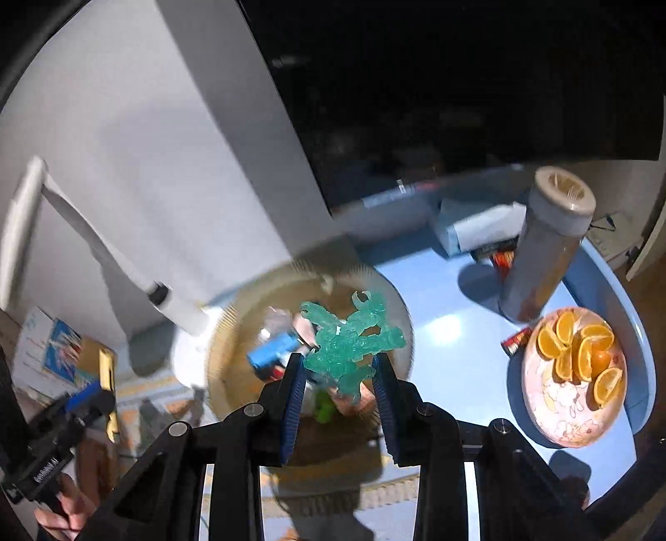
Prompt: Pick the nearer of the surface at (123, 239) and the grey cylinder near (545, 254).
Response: That's the grey cylinder near (545, 254).

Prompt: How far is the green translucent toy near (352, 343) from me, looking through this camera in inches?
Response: Estimated at 4.4 in.

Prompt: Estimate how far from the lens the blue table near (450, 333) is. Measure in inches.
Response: 12.2 in from the camera.

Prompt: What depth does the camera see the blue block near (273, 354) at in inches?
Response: The camera is 13.5 in from the blue block near (273, 354).

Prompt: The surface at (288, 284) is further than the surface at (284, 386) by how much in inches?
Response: The surface at (288, 284) is 11.8 in farther back.

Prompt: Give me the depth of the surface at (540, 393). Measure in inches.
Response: 8.5 in or so.

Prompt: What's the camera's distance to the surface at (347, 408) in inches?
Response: Roughly 10.4 in.

